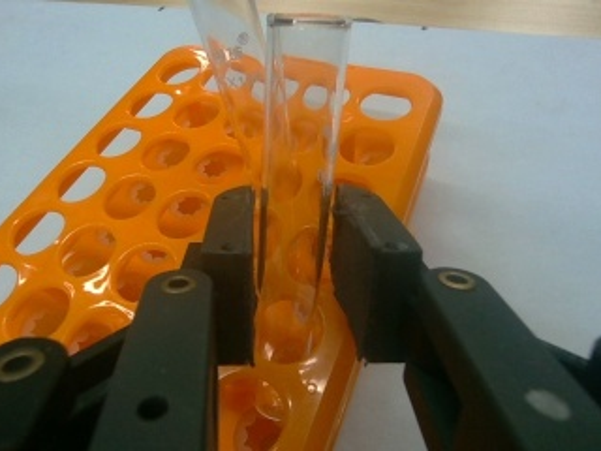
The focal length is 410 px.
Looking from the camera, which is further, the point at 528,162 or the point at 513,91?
the point at 513,91

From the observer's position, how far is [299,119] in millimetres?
77

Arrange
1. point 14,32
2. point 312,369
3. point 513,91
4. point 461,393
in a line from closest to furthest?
point 461,393, point 312,369, point 513,91, point 14,32

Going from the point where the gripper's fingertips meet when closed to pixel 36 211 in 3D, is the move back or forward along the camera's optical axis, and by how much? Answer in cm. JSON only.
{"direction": "forward", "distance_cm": 2.1}

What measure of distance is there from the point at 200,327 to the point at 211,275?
0.050 ft

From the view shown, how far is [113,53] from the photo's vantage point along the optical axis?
28.5 cm

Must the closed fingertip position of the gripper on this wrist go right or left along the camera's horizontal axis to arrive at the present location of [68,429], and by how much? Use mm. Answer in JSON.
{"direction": "left", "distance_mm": 31}

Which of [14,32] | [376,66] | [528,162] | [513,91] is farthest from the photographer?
[14,32]

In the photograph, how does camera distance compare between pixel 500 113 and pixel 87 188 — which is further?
pixel 500 113

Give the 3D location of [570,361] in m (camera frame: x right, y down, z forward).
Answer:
(0.042, 0.021, 0.068)

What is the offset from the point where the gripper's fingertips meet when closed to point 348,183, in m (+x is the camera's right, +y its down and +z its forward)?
(0.016, -0.020, 0.017)

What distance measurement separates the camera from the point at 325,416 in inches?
3.68

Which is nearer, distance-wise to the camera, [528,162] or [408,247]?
[408,247]

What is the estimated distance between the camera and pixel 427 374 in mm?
75

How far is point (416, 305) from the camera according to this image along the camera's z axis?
0.252ft

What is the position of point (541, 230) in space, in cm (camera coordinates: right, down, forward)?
(9.6, 0.2, 17.2)

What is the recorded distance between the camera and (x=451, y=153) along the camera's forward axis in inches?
7.87

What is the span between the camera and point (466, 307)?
0.226 feet

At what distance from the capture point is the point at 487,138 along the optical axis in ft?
0.668

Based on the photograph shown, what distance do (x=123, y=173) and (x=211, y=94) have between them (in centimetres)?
5.0

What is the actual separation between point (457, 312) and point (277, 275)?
3.7 cm

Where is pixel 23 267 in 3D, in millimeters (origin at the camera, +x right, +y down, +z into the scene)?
(-86, 13, 119)

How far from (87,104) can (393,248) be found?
247 millimetres

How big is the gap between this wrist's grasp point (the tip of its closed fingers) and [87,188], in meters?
0.085

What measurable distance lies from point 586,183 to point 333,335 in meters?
0.152

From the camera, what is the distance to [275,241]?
0.087 meters
